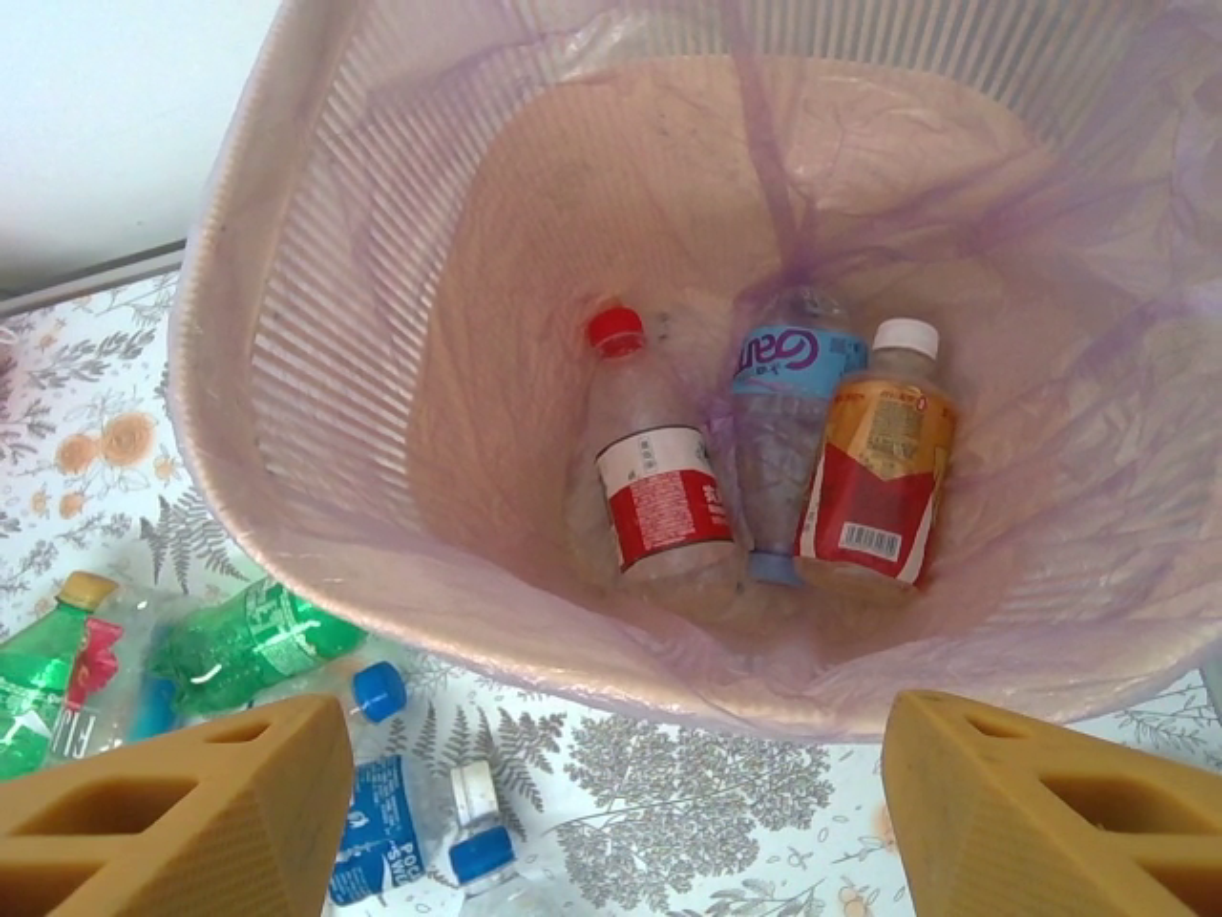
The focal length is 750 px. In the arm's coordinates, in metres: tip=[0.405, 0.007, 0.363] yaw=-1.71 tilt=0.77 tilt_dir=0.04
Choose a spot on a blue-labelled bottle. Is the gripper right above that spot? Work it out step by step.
Blue-labelled bottle: pixel (783, 430)
Where the gripper would land: (657, 718)
Offset right in the image ≈ 0.041 m
Offset up in the image ≈ 0.136 m
Image right, in the arm's axes = (cos(yaw), sin(yaw)) = (cos(-1.71), sin(-1.71)) = (-0.139, -0.990)
Image up, in the arm's axes = (-sin(yaw), cos(yaw)) = (0.990, -0.139)
Move = offset right · image right + offset up · image up = 0.041 · (-0.139, -0.990) + 0.136 · (0.990, -0.139) = (0.129, -0.059) m
Target = tip + move = (0.405, 0.007) + (0.129, -0.059) = (0.534, -0.052) m
Distance to move = √(0.129² + (-0.059)²) = 0.142 m
Lined up (within 0.02 m)? 0.142 ≥ 0.02, so no
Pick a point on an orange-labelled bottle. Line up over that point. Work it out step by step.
Orange-labelled bottle: pixel (875, 478)
Where the gripper would land: (657, 718)
Offset right in the image ≈ 0.074 m
Offset up in the image ≈ 0.091 m
Image right, in the arm's axes = (cos(yaw), sin(yaw)) = (cos(-1.71), sin(-1.71)) = (-0.139, -0.990)
Image up, in the arm's axes = (-sin(yaw), cos(yaw)) = (0.990, -0.139)
Move = offset right · image right + offset up · image up = 0.074 · (-0.139, -0.990) + 0.091 · (0.990, -0.139) = (0.080, -0.086) m
Target = tip + move = (0.405, 0.007) + (0.080, -0.086) = (0.485, -0.079) m
Distance to move = √(0.080² + (-0.086)²) = 0.117 m
Lined up before the move (within 0.02 m)? 0.117 ≥ 0.02, so no
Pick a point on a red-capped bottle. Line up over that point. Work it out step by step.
Red-capped bottle: pixel (652, 490)
Where the gripper would land: (657, 718)
Offset right in the image ≈ -0.028 m
Offset up in the image ≈ 0.101 m
Image right, in the arm's axes = (cos(yaw), sin(yaw)) = (cos(-1.71), sin(-1.71)) = (-0.139, -0.990)
Image up, in the arm's axes = (-sin(yaw), cos(yaw)) = (0.990, -0.139)
Move = offset right · image right + offset up · image up = -0.028 · (-0.139, -0.990) + 0.101 · (0.990, -0.139) = (0.104, 0.014) m
Target = tip + move = (0.405, 0.007) + (0.104, 0.014) = (0.509, 0.021) m
Distance to move = √(0.104² + 0.014²) = 0.105 m
Lined up before the move (within 0.02 m)? 0.105 ≥ 0.02, so no
